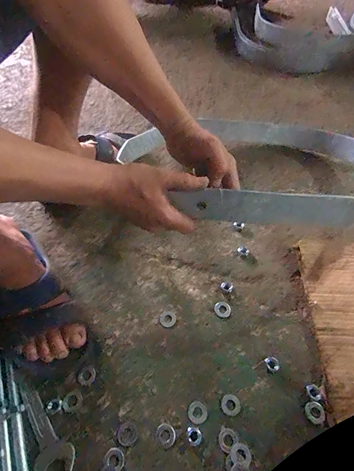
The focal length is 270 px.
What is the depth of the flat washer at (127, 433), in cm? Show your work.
Endpoints: (127, 420), (127, 447)
Actual size ≈ 3.5 cm
Size in the image = 447 - 420 = 27 px
Distance from the camera = focal length · actual size / size in the image = 270 · 3.5 / 27 = 35.0 cm
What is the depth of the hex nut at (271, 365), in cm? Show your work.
Endpoints: (269, 357), (275, 372)
Actual size ≈ 2.4 cm
Size in the image = √((275 - 269)² + (372 - 357)²) = 16 px
Distance from the camera = focal length · actual size / size in the image = 270 · 2.4 / 16 = 40.5 cm
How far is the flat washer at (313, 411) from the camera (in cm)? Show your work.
Endpoints: (315, 401), (315, 425)
Actual size ≈ 3.1 cm
Size in the image = 425 - 401 = 24 px
Distance from the camera = focal length · actual size / size in the image = 270 · 3.1 / 24 = 34.9 cm
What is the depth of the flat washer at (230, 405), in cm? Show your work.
Endpoints: (230, 394), (230, 417)
Actual size ≈ 3.1 cm
Size in the image = 417 - 394 = 23 px
Distance from the camera = focal length · actual size / size in the image = 270 · 3.1 / 23 = 36.4 cm
